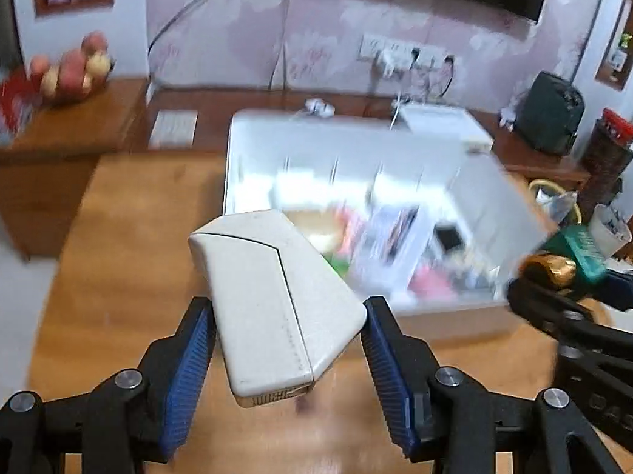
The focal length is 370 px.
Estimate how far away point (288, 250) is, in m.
0.118
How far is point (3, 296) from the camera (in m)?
0.935
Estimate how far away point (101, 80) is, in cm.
91.1
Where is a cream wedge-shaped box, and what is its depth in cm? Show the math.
Position in the image: (279, 309)
Edge pixels: (215, 318), (345, 281)
Size in the image = sqrt((345 - 215)^2 + (318 - 281)^2) = 135 px
Real size ≈ 4.0 cm
Depth = focal length * real size / size in the image = 370 * 4.0 / 135 = 11.0 cm
